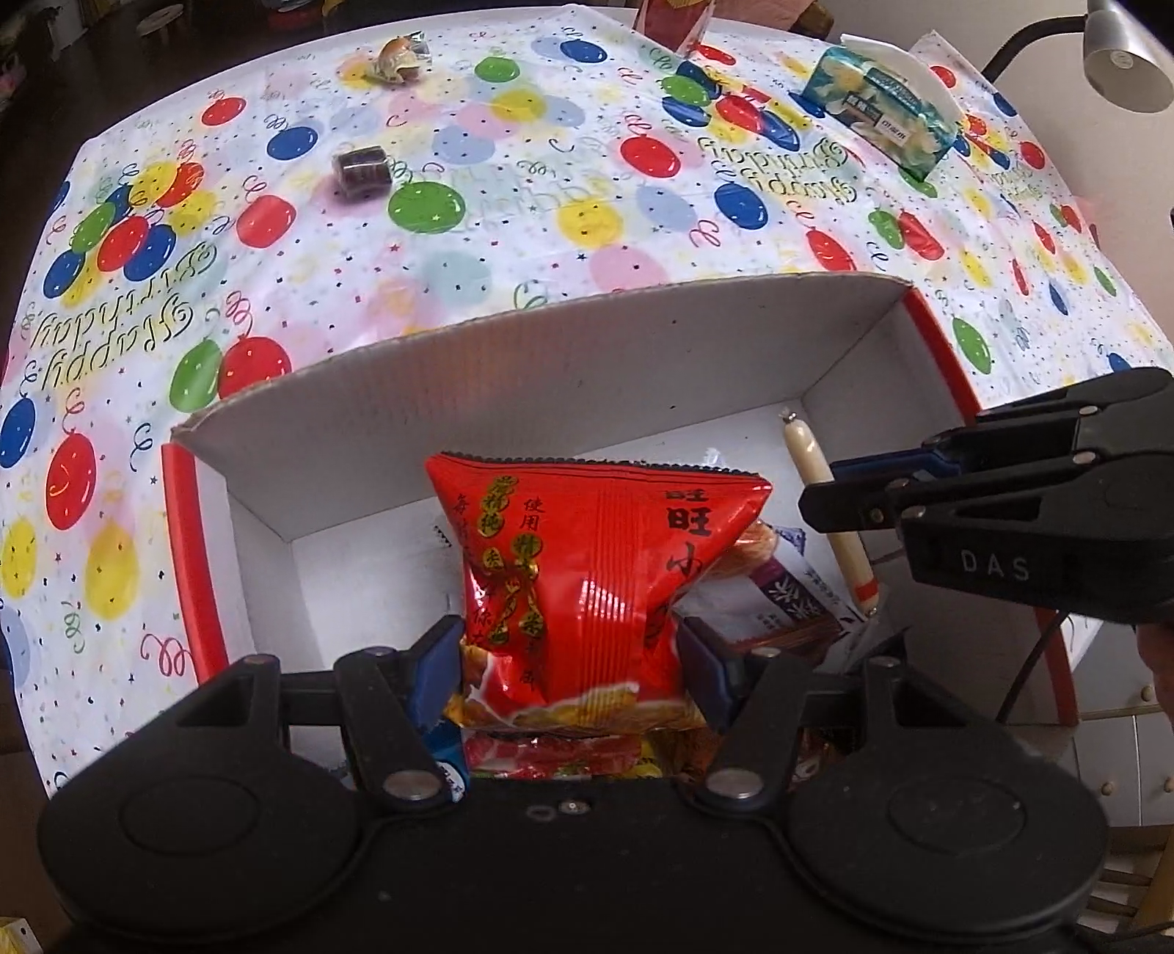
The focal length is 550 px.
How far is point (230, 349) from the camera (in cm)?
23.6
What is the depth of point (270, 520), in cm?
19.0
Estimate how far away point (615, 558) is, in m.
0.133
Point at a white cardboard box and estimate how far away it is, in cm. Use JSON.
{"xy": [303, 511], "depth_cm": 19.5}
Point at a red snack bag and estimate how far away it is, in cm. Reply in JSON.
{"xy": [580, 555], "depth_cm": 13.3}
